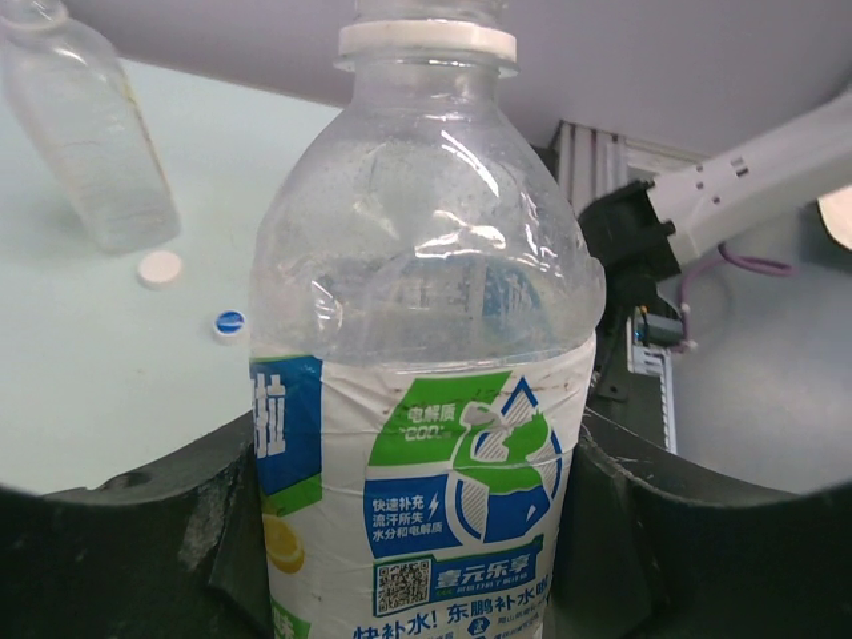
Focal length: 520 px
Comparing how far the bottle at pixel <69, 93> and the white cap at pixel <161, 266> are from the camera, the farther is the white cap.
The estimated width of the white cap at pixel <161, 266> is 4.1cm.
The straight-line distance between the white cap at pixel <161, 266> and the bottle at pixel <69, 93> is 16.6cm.
